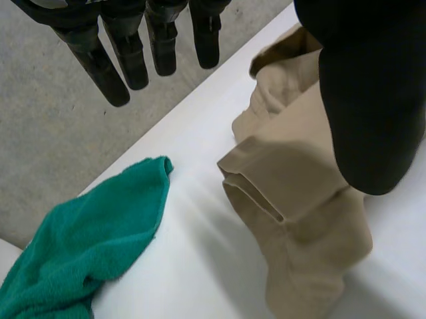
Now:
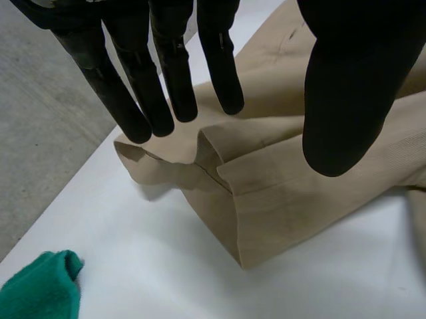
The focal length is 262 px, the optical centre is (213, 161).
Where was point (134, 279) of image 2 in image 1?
[205, 182]
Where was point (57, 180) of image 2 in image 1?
[159, 111]
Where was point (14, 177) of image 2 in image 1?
[132, 102]
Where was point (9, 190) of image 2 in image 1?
[127, 111]
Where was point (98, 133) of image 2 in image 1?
[195, 79]
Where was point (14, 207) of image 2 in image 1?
[128, 124]
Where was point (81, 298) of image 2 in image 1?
[170, 186]
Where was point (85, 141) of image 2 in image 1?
[184, 84]
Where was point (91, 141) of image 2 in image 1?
[188, 85]
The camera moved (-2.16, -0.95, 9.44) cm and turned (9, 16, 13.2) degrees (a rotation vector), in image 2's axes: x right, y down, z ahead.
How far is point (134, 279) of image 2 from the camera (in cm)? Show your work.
In image 1: (205, 182)
Lens distortion: small
Without the rotation = (205, 182) rotated by (-9, -16, -13.2) degrees = (139, 236)
Disparity in y = 236 - 279 = -43 px
Pixels from centre = 236 - 161 = 75 px
Depth = (focal length * move down - pixels from centre * move ahead) / disparity = (262 * (-0.95) - 75 * 9.44) / (-43) = (-248.9 - 708) / (-43) = -956.9 / (-43) = 22.3 cm
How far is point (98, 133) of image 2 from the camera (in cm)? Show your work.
In image 1: (195, 79)
Lens distortion: small
Without the rotation = (195, 79) rotated by (-9, -16, -13.2) degrees = (106, 133)
Disparity in x = 106 - 98 = 8 px, too small to triangulate
Depth by eye ≈ 55.0 cm
